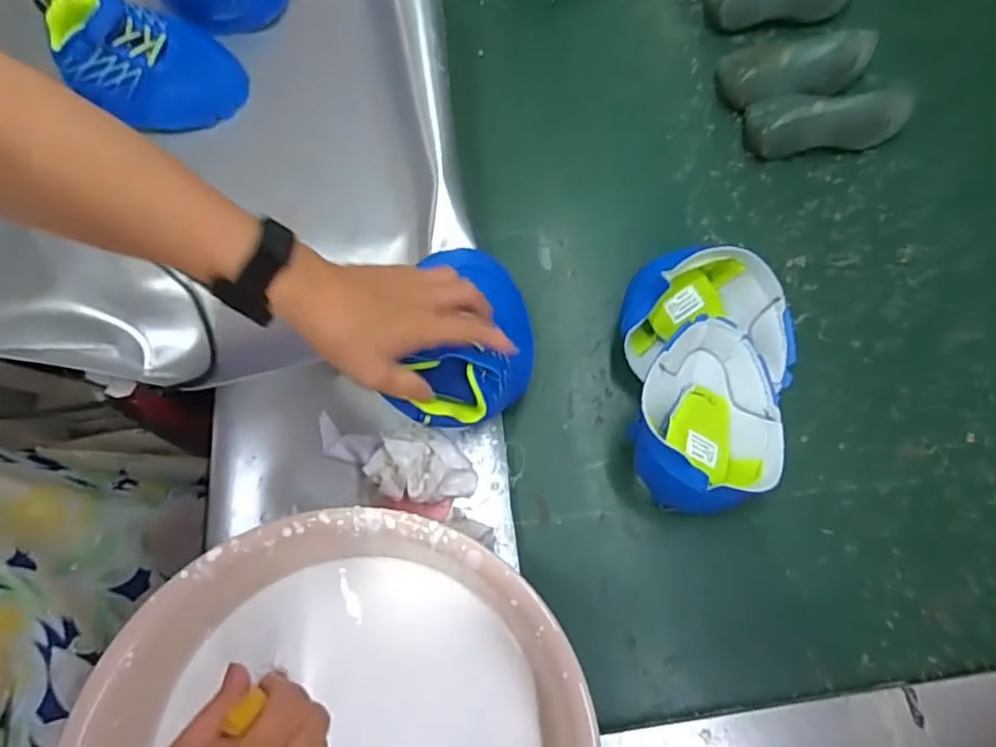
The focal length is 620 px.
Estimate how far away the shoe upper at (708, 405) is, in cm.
54.9
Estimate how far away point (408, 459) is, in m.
0.499
